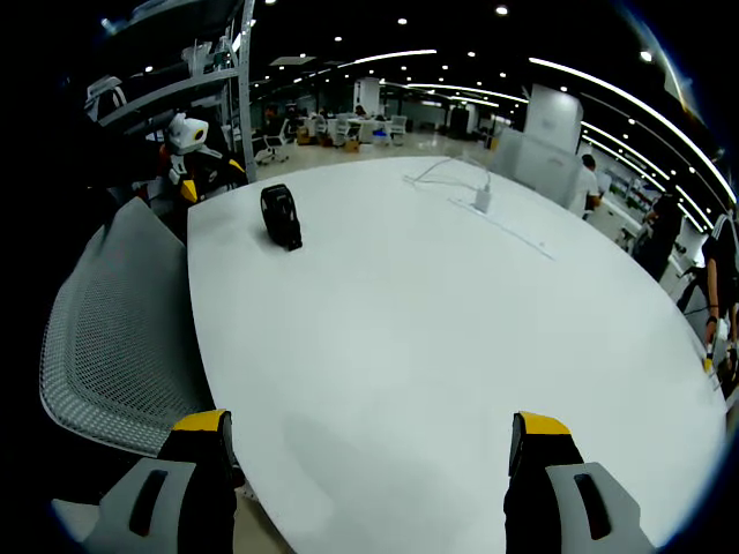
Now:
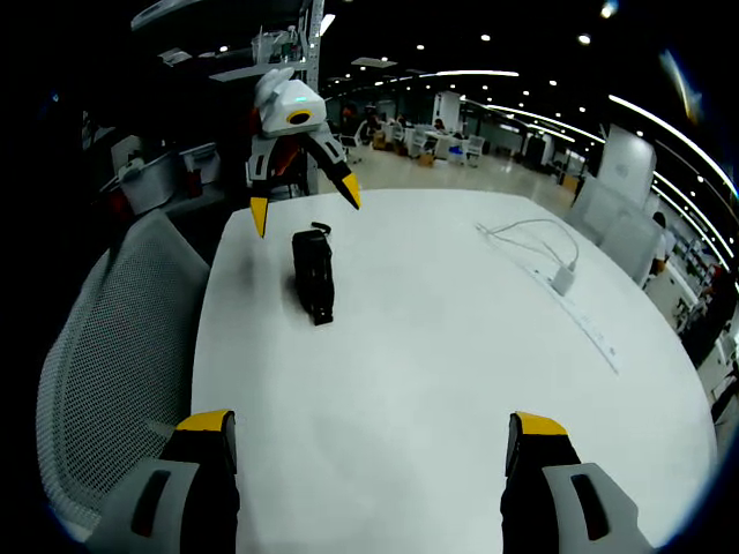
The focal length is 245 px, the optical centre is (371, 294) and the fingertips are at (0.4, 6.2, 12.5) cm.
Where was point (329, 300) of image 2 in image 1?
[297, 231]
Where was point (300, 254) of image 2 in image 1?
[270, 202]
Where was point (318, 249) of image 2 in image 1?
[283, 194]
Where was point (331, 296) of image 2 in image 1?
[298, 227]
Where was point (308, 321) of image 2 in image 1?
[283, 249]
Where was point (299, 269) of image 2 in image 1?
[269, 215]
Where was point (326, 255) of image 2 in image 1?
[290, 198]
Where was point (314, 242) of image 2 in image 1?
[280, 190]
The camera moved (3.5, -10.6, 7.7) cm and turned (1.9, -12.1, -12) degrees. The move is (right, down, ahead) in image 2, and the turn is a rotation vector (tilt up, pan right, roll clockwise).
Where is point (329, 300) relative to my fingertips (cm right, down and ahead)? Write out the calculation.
Match in image 1: (297, 231)
Lens distortion: too large to triangulate
Depth by eye: about 30.4 cm
Right of the camera = (x - centre x) * depth / focal length = (329 - 371) * 30.4 / 245 = -5.2 cm
Down from the camera = (y - centre y) * depth / focal length = (300 - 294) * 30.4 / 245 = 0.7 cm
Offset = (right, down, depth) - fingertips = (-5.2, 0.7, 30.4) - (0.4, 6.2, 12.5) = (-5.6, -5.5, 17.9) cm
If I closed now, would that point be between the fingertips? no
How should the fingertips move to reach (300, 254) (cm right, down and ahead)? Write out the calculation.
Match in image 1: (270, 202)
Lens distortion: too large to triangulate
Depth by eye: about 29.0 cm
Right of the camera: about -8.7 cm
Down from the camera: about -4.9 cm
Offset = (right, down, depth) - fingertips = (-8.7, -4.9, 29.0) - (0.4, 6.2, 12.5) = (-9.1, -11.1, 16.5) cm
If I closed now, would that point be between the fingertips? no
